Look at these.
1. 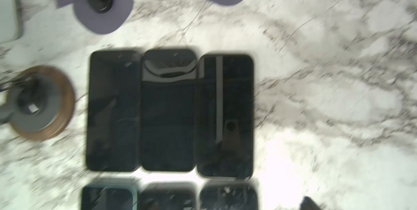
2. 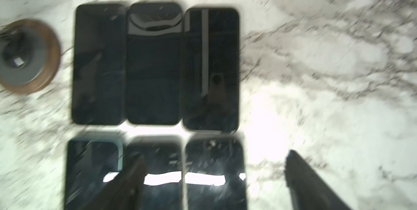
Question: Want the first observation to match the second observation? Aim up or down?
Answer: Down

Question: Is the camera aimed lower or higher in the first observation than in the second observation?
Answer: Higher

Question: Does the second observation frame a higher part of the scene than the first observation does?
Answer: No

